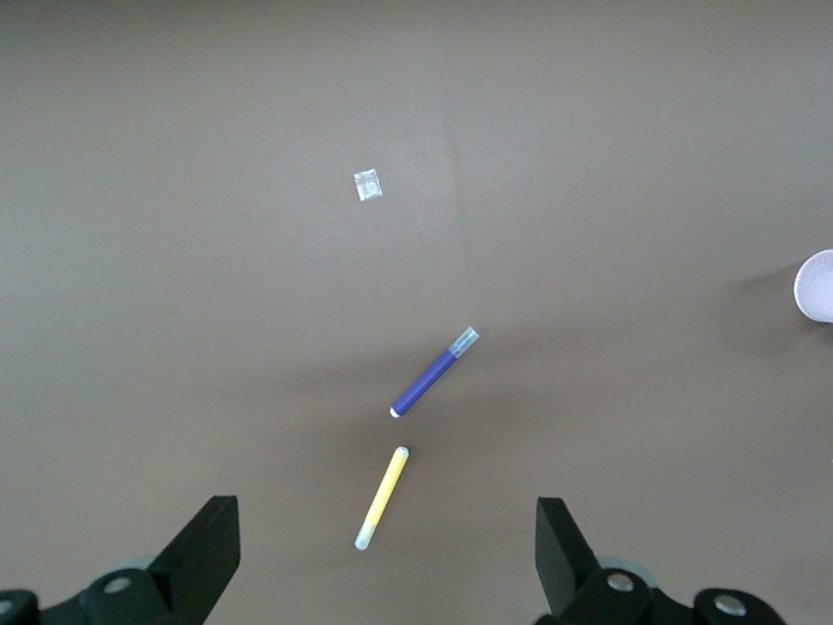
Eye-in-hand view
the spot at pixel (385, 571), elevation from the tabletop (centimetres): 0
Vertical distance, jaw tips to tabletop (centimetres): 40
